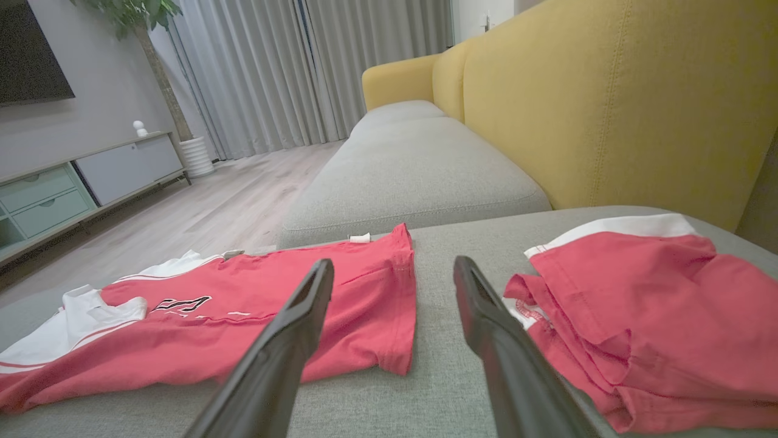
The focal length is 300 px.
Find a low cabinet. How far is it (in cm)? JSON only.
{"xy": [121, 173], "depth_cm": 207.3}
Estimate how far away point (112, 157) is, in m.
2.014
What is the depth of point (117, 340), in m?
0.239
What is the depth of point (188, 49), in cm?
314.2
